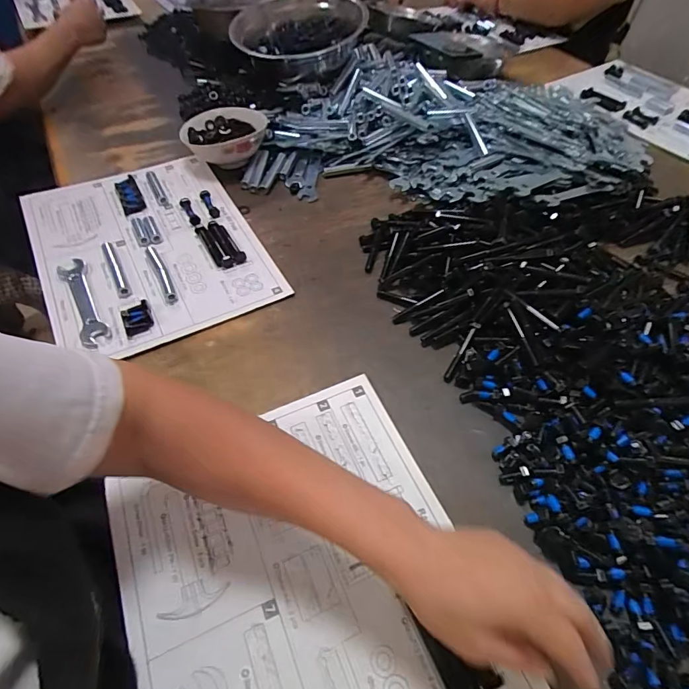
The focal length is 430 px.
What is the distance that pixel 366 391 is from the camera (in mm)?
481

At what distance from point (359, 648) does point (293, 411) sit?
219mm

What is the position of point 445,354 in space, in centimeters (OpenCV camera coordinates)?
(12.3, 1.2, 52.0)

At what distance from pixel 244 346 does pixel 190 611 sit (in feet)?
0.896

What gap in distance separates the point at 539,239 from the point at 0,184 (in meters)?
0.911

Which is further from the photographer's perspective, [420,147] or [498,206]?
[420,147]

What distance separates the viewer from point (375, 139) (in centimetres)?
75.2

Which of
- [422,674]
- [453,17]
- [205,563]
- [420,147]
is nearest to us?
[422,674]

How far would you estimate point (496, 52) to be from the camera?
971 mm

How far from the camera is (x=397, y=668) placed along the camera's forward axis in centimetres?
33.1

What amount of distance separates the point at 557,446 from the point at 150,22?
54.24 inches

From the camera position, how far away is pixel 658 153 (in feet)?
2.764

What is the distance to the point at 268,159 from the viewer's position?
74.0 centimetres

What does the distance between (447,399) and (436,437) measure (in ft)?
0.161

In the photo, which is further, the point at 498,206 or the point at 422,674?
the point at 498,206

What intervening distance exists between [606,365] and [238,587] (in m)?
0.416

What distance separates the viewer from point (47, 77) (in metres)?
1.080

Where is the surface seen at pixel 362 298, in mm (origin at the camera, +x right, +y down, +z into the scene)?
(23, -61, 570)

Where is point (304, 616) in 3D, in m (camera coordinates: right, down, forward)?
(-0.033, 0.223, 0.349)

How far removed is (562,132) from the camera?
30.29 inches

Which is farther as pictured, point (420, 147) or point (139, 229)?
point (420, 147)

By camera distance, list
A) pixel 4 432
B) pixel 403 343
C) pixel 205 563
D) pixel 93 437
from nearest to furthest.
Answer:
pixel 4 432
pixel 93 437
pixel 205 563
pixel 403 343

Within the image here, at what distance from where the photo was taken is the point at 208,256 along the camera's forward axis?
604 millimetres
